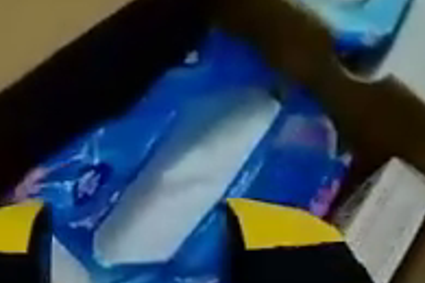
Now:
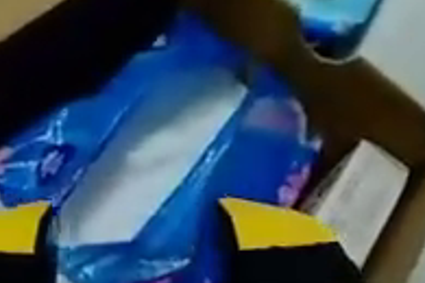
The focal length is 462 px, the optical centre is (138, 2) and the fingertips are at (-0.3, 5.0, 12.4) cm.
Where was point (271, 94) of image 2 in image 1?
[302, 111]
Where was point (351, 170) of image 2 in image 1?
[381, 187]
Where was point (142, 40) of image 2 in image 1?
[174, 57]
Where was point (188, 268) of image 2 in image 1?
out of view
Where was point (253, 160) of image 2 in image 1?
[285, 177]
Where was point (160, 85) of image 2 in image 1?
[193, 104]
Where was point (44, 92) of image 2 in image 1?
[79, 112]
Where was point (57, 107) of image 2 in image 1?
[92, 127]
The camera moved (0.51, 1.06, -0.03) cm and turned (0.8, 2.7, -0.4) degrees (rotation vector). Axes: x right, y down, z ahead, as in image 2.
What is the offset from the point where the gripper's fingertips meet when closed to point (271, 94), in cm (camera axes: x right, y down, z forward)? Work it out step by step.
In image 1: (302, 111)
Lens distortion: too large to triangulate
Estimated depth ~ 18.8 cm
Right of the camera ~ 5.6 cm
Down from the camera ~ 3.9 cm
From the fingertips = (right, down, depth) - fingertips = (5.6, 3.9, 18.8) - (-0.3, 5.0, 12.4) = (5.9, -1.1, 6.4) cm
Between the fingers? no
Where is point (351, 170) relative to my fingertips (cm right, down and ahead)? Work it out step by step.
In image 1: (381, 187)
Lens distortion: too large to triangulate
Estimated depth ~ 15.8 cm
Right of the camera ~ 8.3 cm
Down from the camera ~ 6.6 cm
From the fingertips = (right, down, depth) - fingertips = (8.3, 6.6, 15.8) - (-0.3, 5.0, 12.4) = (8.6, 1.6, 3.4) cm
Between the fingers? no
